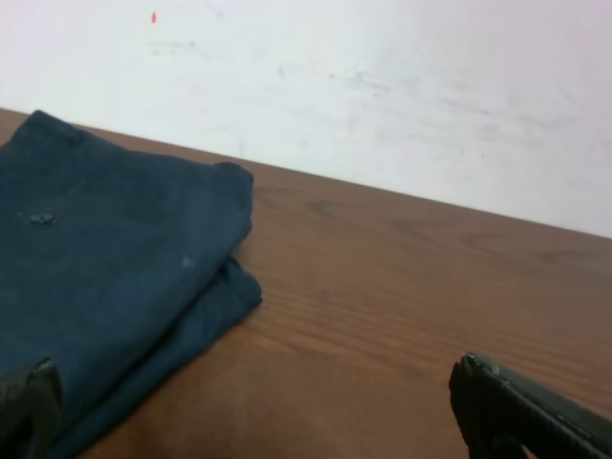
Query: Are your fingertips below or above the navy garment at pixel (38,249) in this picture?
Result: below
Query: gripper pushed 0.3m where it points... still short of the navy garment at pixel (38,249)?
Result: no
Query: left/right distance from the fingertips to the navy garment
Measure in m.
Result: left: 0.139m
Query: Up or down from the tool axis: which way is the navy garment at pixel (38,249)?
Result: down
